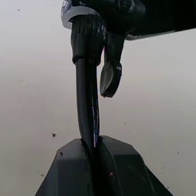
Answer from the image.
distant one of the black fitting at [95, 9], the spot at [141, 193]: The black fitting at [95, 9].
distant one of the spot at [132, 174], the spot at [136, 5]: The spot at [136, 5].
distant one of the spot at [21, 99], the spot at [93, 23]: The spot at [21, 99].
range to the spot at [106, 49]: 0.12 m.
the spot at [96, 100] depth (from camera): 0.10 m.
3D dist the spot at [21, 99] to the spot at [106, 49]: 0.16 m.
